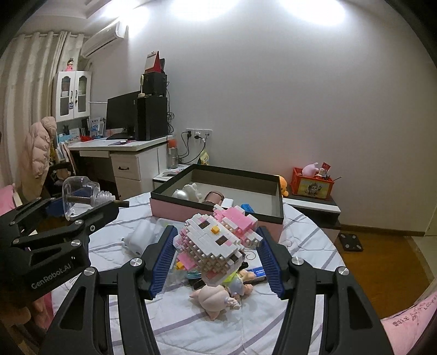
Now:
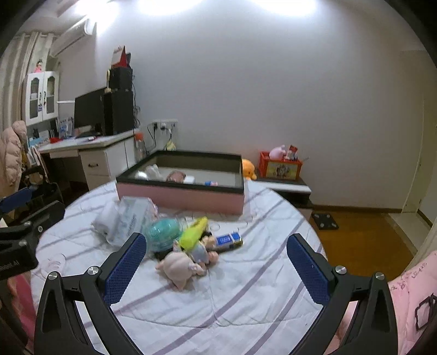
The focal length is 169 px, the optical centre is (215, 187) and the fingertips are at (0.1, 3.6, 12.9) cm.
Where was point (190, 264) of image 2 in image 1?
[226, 298]
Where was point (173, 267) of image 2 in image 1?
[209, 299]
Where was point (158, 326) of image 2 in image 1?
[186, 352]
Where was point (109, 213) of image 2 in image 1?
[143, 234]
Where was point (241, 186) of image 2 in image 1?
[280, 214]
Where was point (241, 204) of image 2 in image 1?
[279, 233]
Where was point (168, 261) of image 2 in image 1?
[205, 294]
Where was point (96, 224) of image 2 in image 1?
[127, 242]
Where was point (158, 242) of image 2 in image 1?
[193, 270]
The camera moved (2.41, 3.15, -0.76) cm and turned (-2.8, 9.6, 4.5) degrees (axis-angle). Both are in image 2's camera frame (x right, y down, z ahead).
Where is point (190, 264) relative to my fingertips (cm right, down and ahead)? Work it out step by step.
Same point in image 1: (226, 298)
Lens distortion: too large to triangulate
Depth ≈ 18.5 cm
Right of the camera ≈ -3.0 cm
Down from the camera ≈ 9.2 cm
From the fingertips = (right, down, depth) - fingertips = (-3.0, 9.2, 18.5) - (0.1, 3.6, 12.9) = (-3.1, 5.6, 5.6) cm
Is that point where the fingertips would close? no
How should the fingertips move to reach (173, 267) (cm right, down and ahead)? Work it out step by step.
Same point in image 1: (209, 299)
Lens distortion: too large to triangulate
Depth ≈ 17.7 cm
Right of the camera ≈ -4.8 cm
Down from the camera ≈ 9.3 cm
From the fingertips = (right, down, depth) - fingertips = (-4.8, 9.3, 17.7) - (0.1, 3.6, 12.9) = (-4.9, 5.7, 4.8) cm
Is that point where the fingertips would close? no
